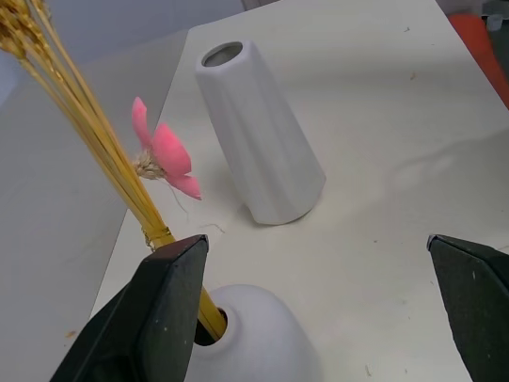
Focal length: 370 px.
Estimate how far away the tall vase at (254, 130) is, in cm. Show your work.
Actual span ≈ 14.4 cm
Opposite edges: (213, 49), (299, 217)
Span in pixels = √((299 − 213)² + (217 − 49)²) = 189 px
Distance = focal length × actual span ÷ span in pixels = 370 × 14.4 ÷ 189 = 28.2 cm
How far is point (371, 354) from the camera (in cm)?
23.2
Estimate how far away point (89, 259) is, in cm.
36.3
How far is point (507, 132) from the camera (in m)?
0.31
